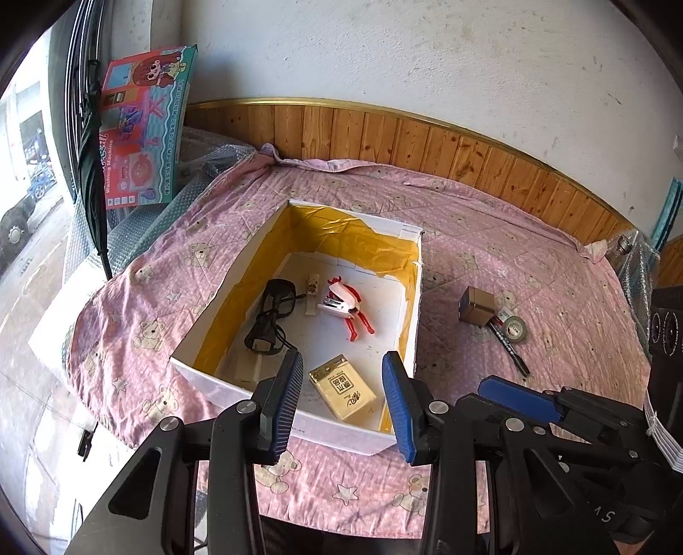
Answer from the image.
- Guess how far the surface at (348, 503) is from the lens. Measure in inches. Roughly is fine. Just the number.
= 9
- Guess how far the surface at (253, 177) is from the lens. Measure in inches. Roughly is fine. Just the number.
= 26
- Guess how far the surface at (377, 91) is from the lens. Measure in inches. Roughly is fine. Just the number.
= 22
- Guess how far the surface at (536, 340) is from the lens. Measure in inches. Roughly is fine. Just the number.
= 16
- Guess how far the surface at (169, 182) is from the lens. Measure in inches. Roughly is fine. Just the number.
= 22
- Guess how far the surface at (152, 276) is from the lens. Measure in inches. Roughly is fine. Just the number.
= 16
